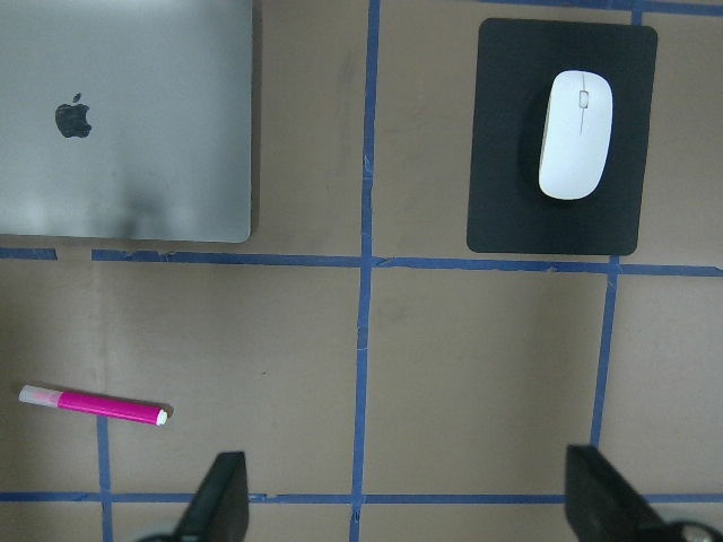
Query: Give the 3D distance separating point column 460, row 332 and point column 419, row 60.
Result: About 25.0 cm, straight-line.
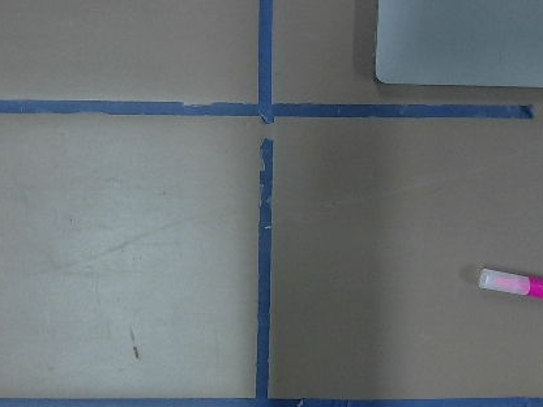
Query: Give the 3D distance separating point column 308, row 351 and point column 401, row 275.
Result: About 9.5 cm, straight-line.
